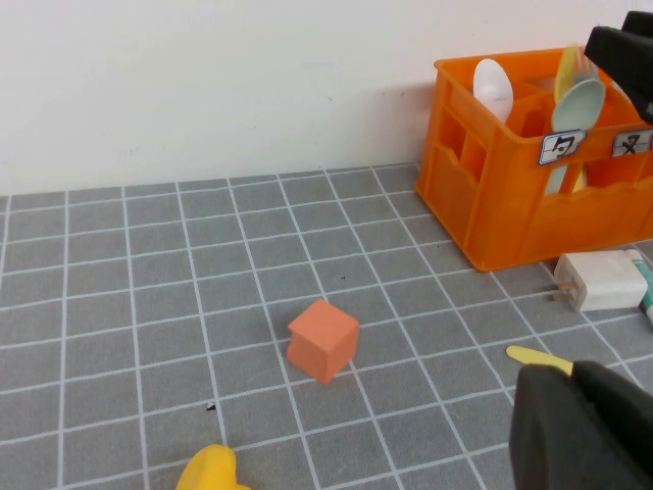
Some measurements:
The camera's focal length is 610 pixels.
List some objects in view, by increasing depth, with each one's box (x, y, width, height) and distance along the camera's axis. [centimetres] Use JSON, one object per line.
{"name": "yellow rubber duck", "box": [177, 445, 74, 45], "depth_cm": 35.0}
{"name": "orange cube", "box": [287, 299, 72, 85], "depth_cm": 43.4}
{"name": "orange plastic utensil box", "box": [416, 49, 237, 223], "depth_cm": 49.8}
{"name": "white plastic spoon", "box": [472, 59, 41, 63], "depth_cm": 51.3}
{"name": "yellow plastic utensil", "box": [554, 45, 25, 59], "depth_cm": 52.7}

